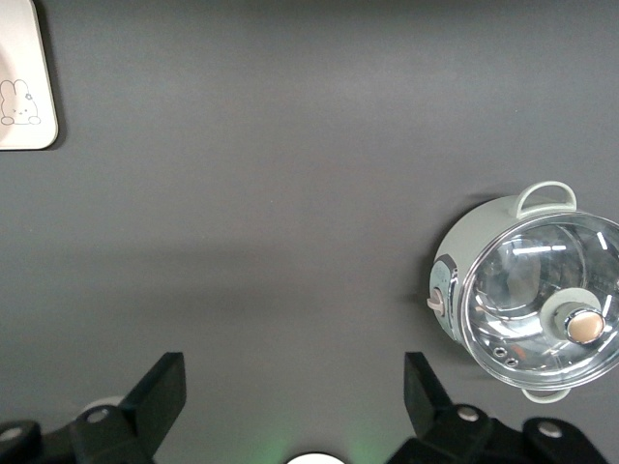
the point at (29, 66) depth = 53.1 cm
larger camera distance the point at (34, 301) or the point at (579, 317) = the point at (34, 301)
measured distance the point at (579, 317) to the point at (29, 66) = 79.2 cm
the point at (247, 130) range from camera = 55.1 cm
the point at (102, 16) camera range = 51.8 cm
